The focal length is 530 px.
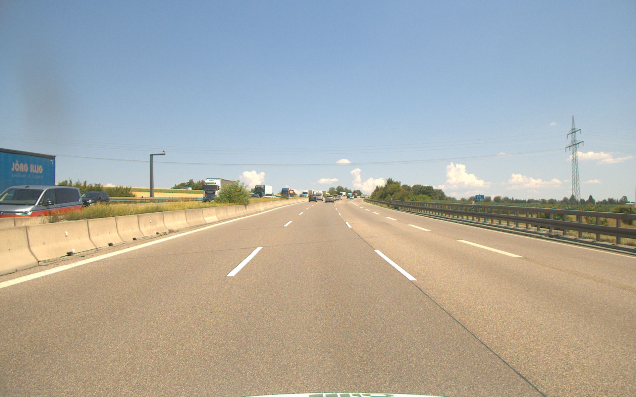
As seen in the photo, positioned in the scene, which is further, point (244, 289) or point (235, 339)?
point (244, 289)

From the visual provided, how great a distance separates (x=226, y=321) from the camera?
660 centimetres

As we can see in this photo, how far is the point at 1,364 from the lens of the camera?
4832 millimetres

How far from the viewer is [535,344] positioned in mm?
5741

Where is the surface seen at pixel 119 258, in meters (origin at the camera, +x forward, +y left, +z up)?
(12.89, 4.91, -1.45)

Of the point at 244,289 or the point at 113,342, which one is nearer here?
the point at 113,342

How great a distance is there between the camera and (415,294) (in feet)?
28.1

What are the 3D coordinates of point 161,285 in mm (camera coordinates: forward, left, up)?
(9126, 2754, -1470)

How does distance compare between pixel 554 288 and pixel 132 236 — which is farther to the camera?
pixel 132 236

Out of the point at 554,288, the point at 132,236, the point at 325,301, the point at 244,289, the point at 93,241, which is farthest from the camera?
the point at 132,236

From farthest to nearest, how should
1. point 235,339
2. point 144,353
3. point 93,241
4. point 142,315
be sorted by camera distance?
1. point 93,241
2. point 142,315
3. point 235,339
4. point 144,353

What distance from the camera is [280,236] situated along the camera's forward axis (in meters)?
20.9

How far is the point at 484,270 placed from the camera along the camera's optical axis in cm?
1173

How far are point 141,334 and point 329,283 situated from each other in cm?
431

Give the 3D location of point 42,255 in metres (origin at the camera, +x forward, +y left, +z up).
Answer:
(11.43, 6.00, -1.23)

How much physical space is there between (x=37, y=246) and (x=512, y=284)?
9.74m

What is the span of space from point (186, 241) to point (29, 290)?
945cm

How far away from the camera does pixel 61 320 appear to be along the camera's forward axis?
21.3 feet

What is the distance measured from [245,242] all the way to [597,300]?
38.7 feet

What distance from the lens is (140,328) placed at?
20.4 feet

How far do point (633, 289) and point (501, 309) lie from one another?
135 inches

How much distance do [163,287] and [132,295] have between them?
2.31 feet

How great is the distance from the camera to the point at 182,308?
23.9 ft
